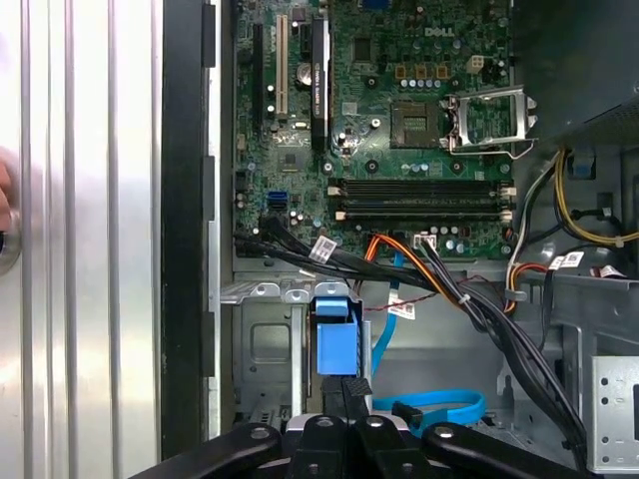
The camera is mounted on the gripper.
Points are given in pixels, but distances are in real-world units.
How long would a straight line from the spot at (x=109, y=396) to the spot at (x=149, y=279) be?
113 millimetres.

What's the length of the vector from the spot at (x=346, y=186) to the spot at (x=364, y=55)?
121 millimetres.

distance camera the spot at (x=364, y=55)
351 millimetres.

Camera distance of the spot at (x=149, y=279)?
364 millimetres.

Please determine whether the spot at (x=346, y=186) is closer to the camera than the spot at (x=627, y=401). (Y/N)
N.

